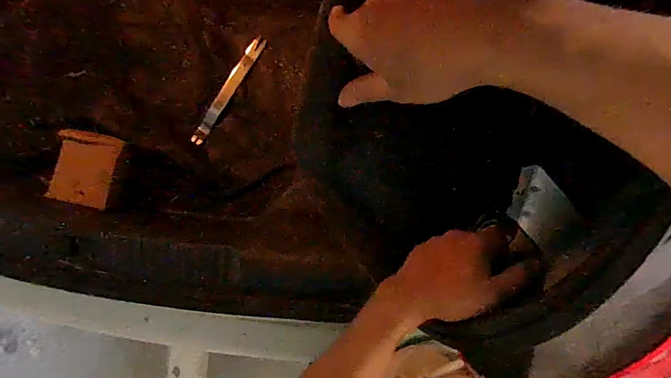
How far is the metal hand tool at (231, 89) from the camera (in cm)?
68.8
